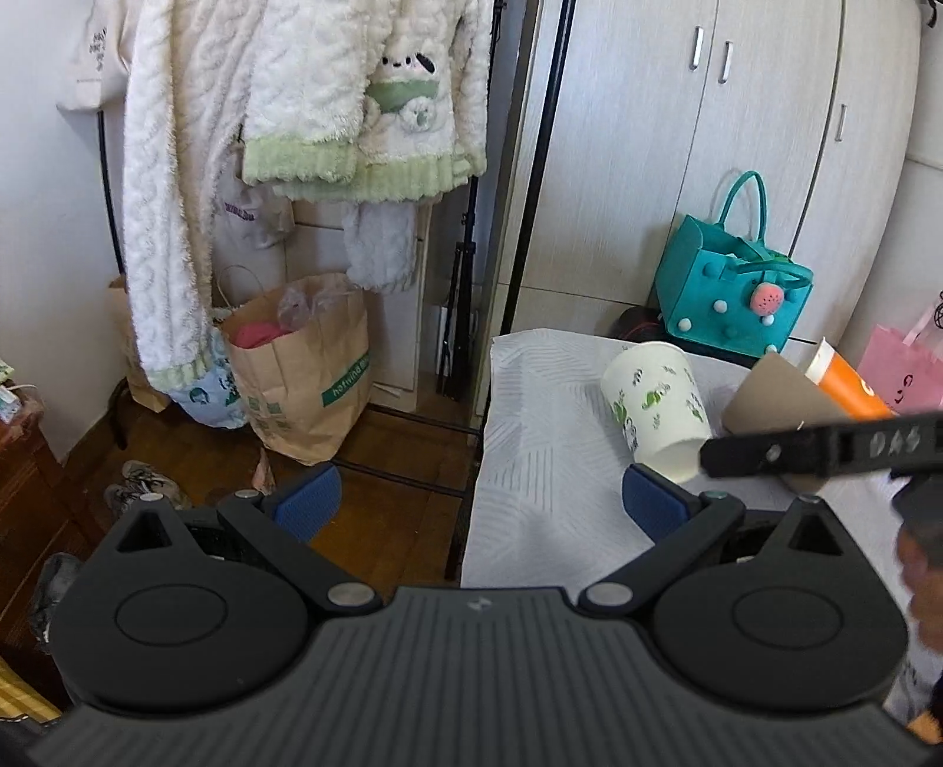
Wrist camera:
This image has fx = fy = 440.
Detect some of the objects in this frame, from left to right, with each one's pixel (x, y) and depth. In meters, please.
gray shoe: [118, 498], 0.761 m
brown paper bag: [141, 390], 0.916 m
gray shoe: [142, 476], 0.838 m
brown paper bag: [303, 391], 0.817 m
black tripod: [455, 373], 1.365 m
wooden cabinet: [632, 88], 0.692 m
white paper cup: [650, 389], 0.269 m
white wardrobe: [663, 104], 0.702 m
teal handbag: [715, 288], 0.715 m
wooden cabinet: [764, 107], 0.670 m

